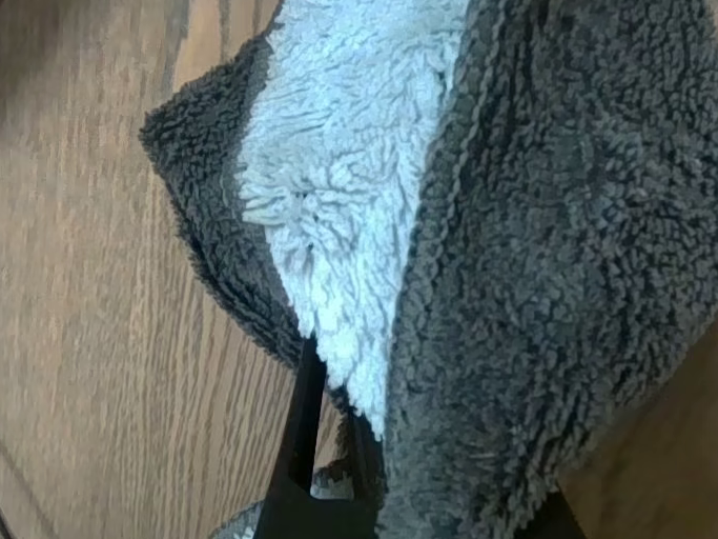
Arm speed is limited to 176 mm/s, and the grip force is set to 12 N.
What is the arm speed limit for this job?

176 mm/s

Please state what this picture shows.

The picture shows a close view of a fluffy dark grey and white cloth above a brown wood-grain surface, with a black gripper at the bottom edge.

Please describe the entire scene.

A black gripper at the bottom of the view is positioned against a fluffy, folded cloth. The cloth has dark grey areas and a white or pale blue area in the middle. It lies over a brown surface with a visible wood grain.

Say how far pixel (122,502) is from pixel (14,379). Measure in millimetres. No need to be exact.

83

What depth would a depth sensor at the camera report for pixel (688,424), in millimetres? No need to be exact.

168

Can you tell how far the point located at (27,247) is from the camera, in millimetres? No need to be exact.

286

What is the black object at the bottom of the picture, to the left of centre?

Part of a gripper

